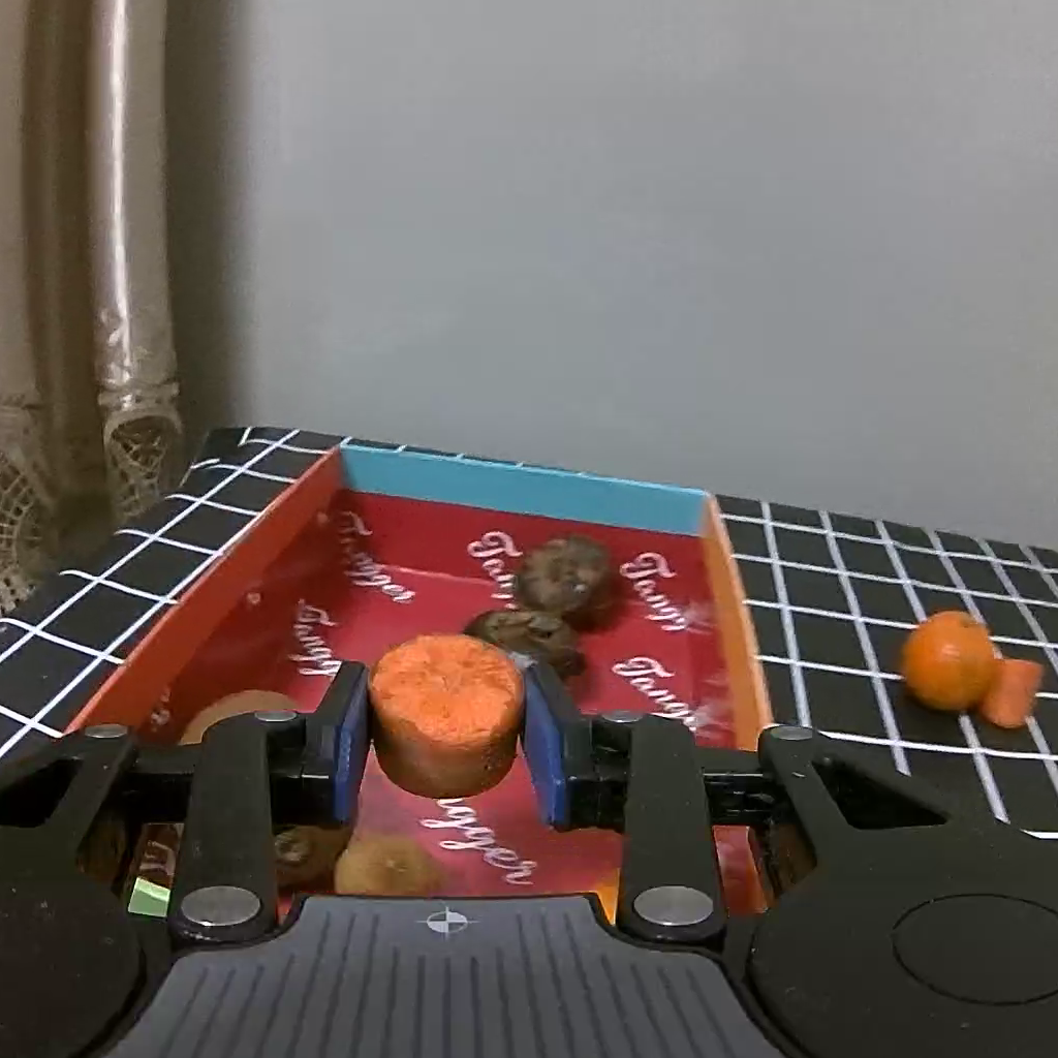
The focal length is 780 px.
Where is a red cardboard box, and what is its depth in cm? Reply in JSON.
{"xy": [735, 615], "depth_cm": 23.2}
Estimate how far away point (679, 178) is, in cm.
43.2
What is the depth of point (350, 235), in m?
0.51
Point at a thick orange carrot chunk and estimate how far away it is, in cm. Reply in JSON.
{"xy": [444, 709], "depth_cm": 12.7}
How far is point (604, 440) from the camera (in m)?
0.51
